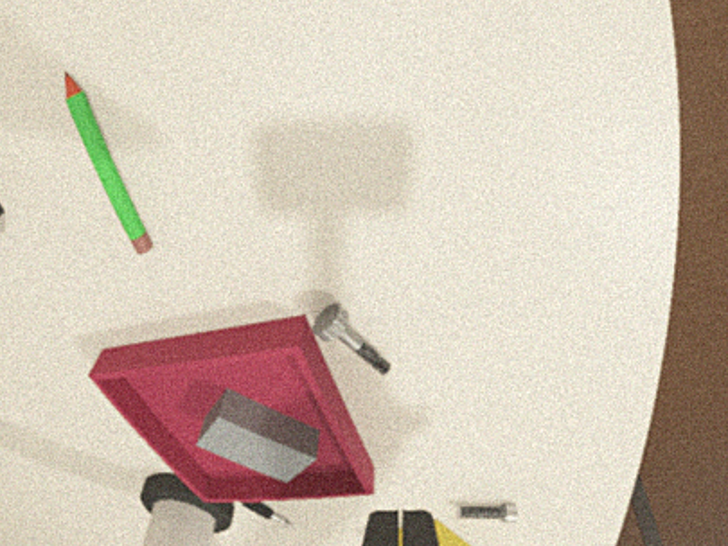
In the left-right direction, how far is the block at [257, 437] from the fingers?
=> Left by 84 millimetres.
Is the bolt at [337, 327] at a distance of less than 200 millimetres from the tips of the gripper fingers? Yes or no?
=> Yes.
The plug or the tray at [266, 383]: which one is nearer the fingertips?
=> The tray.
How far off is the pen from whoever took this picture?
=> 180 millimetres.
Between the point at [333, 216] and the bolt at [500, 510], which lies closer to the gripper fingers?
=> The point at [333, 216].
